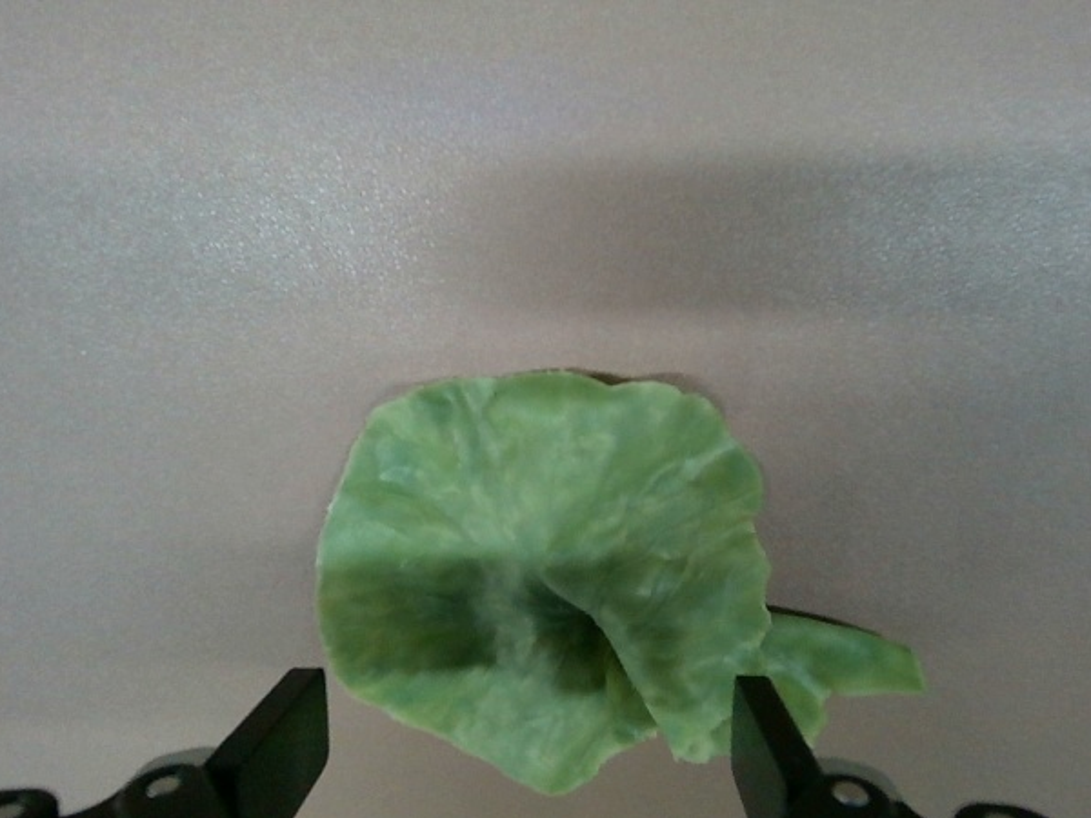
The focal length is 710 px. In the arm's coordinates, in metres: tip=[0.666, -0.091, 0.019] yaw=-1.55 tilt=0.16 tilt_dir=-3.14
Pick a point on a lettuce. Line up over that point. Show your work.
Lettuce: at (542, 575)
Where the gripper would land: (535, 666)
Error right in the image ≈ 0.004 m
Error up in the image ≈ 0.028 m
Image right, in the arm's axes = (cos(yaw), sin(yaw)) = (cos(-1.55), sin(-1.55)) = (0.021, -1.000)
Image up, in the arm's axes = (-sin(yaw), cos(yaw)) = (1.000, 0.021)
Move = error right × image right + error up × image up = 0.004 × (0.021, -1.000) + 0.028 × (1.000, 0.021) = (0.028, -0.003) m
New position = tip + move = (0.666, -0.091) + (0.028, -0.003) = (0.694, -0.094) m
Length of the move = √(0.028² + (-0.003)²) = 0.028 m
Already lined up (within 0.02 m)? 0.028 ≥ 0.02, so no
